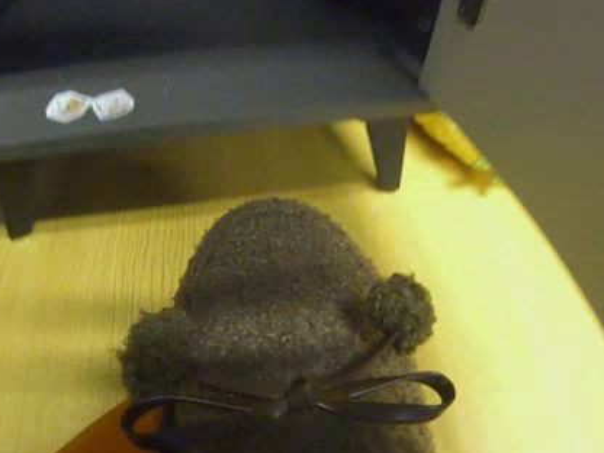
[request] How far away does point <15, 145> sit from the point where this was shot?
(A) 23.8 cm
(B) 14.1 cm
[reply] (A)
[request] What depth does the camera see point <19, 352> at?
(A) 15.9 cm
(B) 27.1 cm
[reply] (B)
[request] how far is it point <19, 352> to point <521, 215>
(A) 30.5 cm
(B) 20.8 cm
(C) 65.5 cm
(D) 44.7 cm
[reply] (D)
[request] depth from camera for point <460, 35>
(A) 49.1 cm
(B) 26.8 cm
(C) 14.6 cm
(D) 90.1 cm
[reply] (B)
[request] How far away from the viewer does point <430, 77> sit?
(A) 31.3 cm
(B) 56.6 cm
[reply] (A)
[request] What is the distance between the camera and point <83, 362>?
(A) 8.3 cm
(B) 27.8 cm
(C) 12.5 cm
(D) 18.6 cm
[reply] (B)
